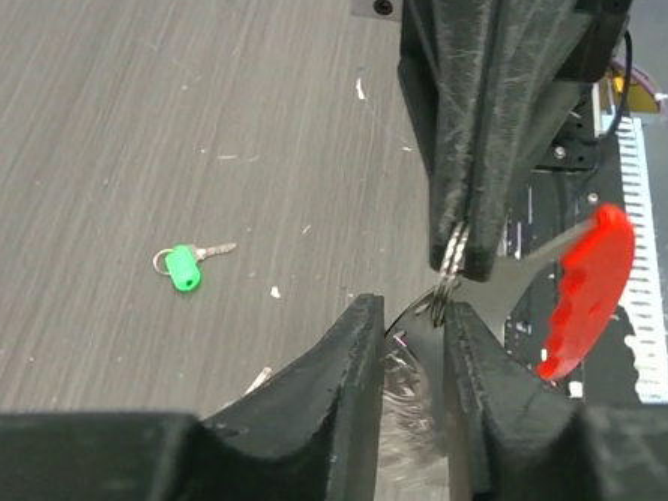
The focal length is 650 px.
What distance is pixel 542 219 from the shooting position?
1.825ft

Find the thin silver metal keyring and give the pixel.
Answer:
[446, 272]

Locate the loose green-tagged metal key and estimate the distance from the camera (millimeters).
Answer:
[182,267], 566 millimeters

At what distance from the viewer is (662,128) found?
0.590 meters

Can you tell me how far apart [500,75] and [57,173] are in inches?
23.31

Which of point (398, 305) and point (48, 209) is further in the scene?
point (48, 209)

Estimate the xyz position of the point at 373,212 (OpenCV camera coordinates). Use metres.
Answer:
(0.037, -0.035, 0.582)

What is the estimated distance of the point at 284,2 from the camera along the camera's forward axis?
0.731m

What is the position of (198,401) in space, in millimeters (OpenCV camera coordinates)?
(-101, 115, 516)

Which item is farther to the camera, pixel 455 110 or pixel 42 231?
pixel 42 231

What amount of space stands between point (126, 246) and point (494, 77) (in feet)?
1.678

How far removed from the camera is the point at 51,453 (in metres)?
0.036

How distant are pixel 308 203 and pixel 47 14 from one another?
0.402 m

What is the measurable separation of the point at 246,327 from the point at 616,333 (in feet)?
0.976

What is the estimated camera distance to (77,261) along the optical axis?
0.591 meters

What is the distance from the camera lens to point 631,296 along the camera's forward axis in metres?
0.509

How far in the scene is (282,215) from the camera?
59.1cm

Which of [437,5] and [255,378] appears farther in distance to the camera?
[255,378]

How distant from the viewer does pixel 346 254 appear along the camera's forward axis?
22.23 inches
